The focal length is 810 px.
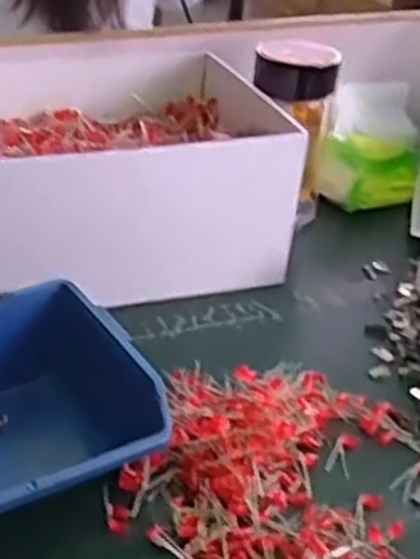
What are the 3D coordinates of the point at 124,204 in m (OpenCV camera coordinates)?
(-0.056, -0.049, 0.528)

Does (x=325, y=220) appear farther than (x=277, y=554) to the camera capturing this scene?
Yes

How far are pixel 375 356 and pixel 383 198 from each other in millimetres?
209

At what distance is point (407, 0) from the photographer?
236.9 cm

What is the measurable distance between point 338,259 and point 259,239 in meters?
0.09

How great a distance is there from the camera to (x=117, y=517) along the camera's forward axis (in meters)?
0.41

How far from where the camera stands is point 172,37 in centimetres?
65.8

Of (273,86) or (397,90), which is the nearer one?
(273,86)

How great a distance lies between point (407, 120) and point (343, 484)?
0.45 metres

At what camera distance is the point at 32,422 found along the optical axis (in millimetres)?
453

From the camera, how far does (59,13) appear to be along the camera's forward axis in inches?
37.62

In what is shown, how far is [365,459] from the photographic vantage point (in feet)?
1.52

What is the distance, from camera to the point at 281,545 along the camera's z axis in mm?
400

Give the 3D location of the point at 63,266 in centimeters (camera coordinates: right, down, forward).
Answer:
(-9.7, -0.8, 53.4)

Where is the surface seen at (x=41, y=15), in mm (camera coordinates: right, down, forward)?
(-202, -318, 953)

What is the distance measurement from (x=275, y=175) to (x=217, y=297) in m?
0.10

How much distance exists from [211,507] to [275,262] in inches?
9.06

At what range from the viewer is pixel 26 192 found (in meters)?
0.49

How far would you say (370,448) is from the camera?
0.47 metres

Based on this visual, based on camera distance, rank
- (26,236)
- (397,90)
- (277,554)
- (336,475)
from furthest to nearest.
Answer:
(397,90) → (26,236) → (336,475) → (277,554)

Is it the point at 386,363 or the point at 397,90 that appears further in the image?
the point at 397,90

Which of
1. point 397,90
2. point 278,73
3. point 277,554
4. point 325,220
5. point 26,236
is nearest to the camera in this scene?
point 277,554

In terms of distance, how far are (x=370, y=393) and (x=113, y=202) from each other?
0.649 feet
